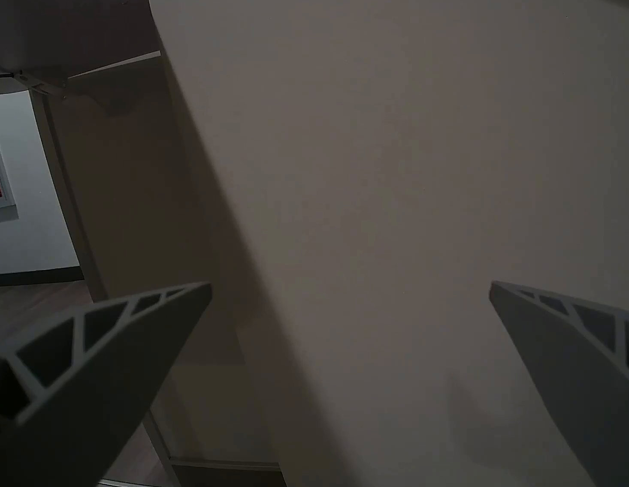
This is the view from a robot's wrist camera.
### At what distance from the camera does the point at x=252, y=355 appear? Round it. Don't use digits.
Forty-six centimetres.

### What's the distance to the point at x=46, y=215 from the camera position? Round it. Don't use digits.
Two hundred eighty-eight centimetres.

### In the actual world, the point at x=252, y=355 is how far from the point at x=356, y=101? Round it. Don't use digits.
Twenty-eight centimetres.

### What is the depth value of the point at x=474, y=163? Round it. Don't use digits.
Thirty-four centimetres.

